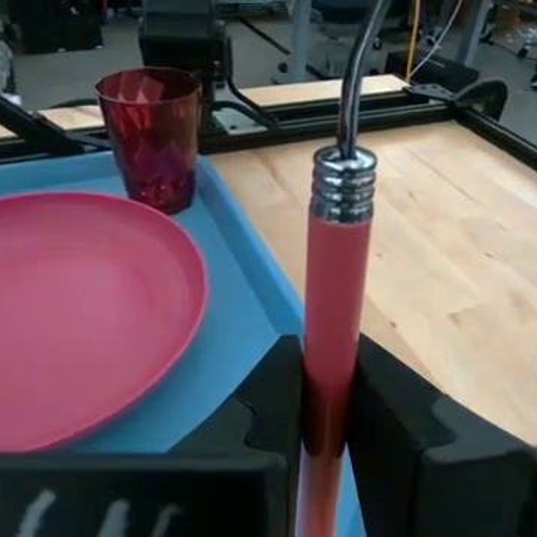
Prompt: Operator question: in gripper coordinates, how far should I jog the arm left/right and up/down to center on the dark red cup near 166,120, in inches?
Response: left: 3.7 in; up: 1.3 in

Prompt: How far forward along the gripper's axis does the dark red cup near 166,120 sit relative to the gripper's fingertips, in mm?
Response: 313 mm

